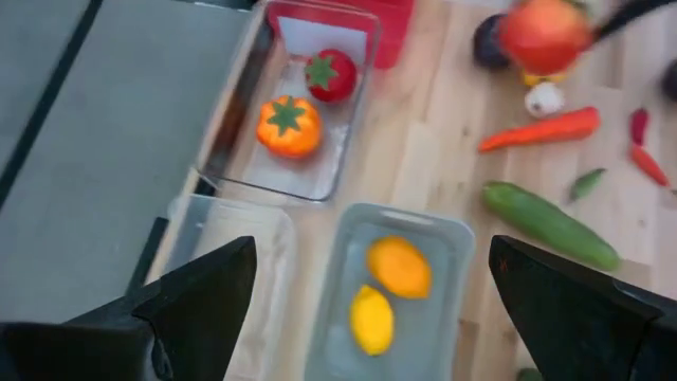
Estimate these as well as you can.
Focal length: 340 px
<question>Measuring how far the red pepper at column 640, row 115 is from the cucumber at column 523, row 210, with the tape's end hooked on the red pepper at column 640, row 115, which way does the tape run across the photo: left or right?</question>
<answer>left</answer>
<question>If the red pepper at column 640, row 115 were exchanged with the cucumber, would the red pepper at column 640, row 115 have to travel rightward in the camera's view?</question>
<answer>no</answer>
